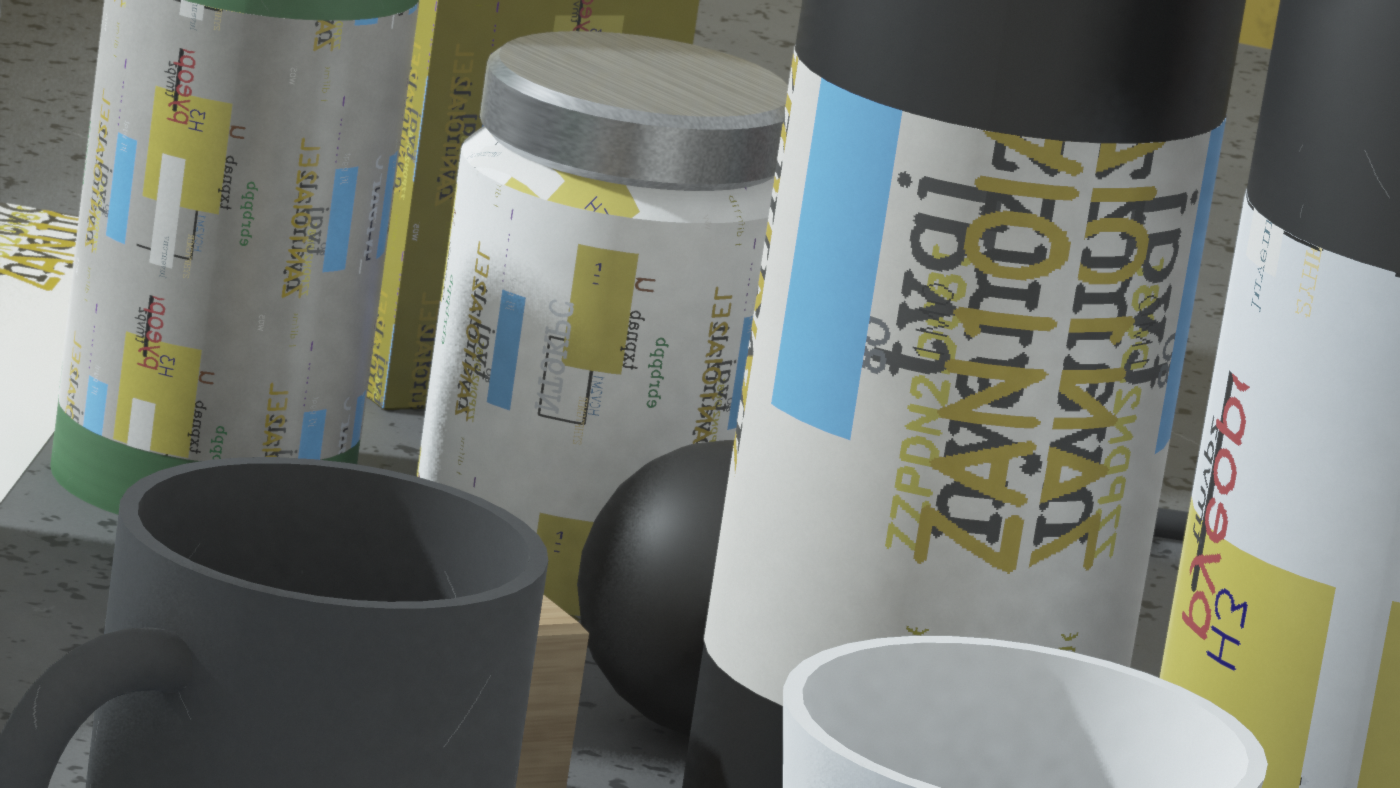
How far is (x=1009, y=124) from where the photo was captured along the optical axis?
104.4 centimetres

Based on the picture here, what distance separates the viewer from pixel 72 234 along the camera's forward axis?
4.687ft

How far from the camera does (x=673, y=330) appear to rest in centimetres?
119.9

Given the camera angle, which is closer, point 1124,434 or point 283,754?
point 283,754

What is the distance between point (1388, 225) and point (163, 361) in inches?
12.83

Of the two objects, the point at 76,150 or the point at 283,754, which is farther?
the point at 76,150

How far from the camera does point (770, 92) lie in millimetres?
1216

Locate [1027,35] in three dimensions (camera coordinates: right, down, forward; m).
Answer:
(0.055, -0.060, 1.040)

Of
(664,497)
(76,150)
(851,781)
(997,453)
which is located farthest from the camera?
(76,150)

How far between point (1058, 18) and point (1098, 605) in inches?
4.31

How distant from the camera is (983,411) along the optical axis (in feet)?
3.48

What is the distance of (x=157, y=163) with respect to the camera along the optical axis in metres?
1.23

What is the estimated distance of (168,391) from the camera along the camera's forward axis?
4.066 ft

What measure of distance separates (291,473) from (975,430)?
0.12 m

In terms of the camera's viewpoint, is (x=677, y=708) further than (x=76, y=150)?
No

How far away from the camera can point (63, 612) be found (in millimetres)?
1193

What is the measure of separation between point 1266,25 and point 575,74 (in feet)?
1.93

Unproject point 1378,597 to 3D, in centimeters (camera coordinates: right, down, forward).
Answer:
(11.1, 3.3, 101.1)

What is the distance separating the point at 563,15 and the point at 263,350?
12.9 cm

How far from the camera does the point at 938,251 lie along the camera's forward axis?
3.453ft

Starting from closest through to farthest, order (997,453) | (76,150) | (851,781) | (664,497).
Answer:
(851,781)
(997,453)
(664,497)
(76,150)

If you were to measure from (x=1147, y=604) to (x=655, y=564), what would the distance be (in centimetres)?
17.3

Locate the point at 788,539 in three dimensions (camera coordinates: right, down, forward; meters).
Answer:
(0.015, 0.025, 1.079)
